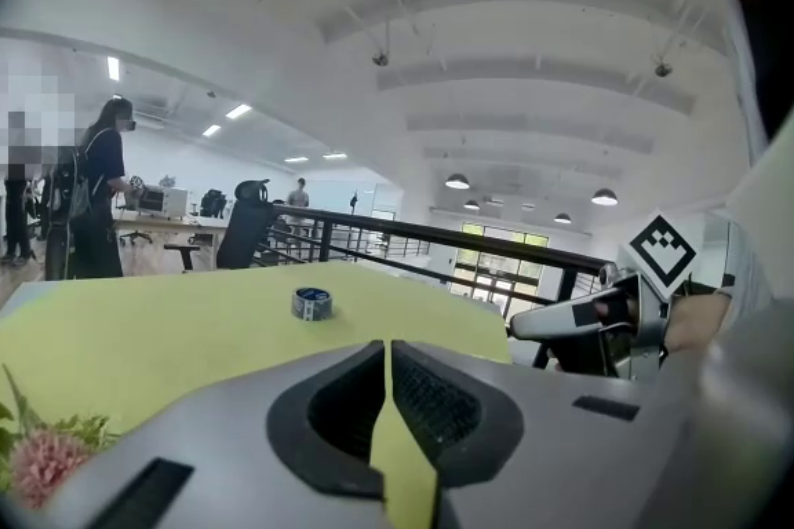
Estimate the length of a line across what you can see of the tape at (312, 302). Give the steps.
Physical span ≈ 8.6 cm
Edges: (292, 304), (332, 304)
Span in the image = 332 - 292 = 40 px
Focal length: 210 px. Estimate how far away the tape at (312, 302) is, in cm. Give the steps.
Distance from the camera = focal length · physical span / span in the image = 210 · 8.6 / 40 = 45.1 cm
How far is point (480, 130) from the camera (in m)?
3.94
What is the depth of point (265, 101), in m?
2.02
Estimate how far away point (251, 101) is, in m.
1.88
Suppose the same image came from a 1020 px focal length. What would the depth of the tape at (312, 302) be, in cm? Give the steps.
Distance from the camera = focal length · physical span / span in the image = 1020 · 8.6 / 40 = 219.3 cm
